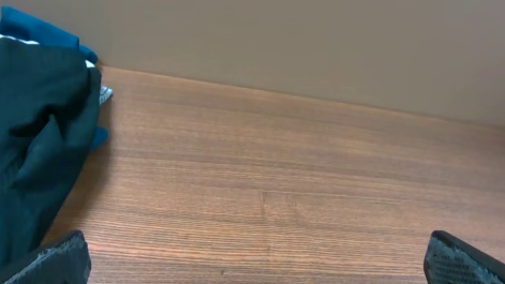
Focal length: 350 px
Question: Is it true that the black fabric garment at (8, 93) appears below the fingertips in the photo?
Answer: no

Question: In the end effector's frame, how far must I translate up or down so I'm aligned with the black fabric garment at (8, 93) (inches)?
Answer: 2 inches down

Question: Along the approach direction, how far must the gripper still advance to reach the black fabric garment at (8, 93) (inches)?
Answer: 10 inches

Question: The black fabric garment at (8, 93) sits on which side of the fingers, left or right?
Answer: left

